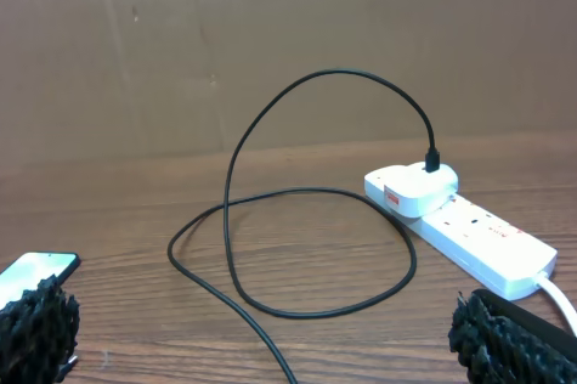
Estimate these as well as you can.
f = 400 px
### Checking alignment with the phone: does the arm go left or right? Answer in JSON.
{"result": "left"}

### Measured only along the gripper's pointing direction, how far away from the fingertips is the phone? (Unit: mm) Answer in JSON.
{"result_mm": 263}

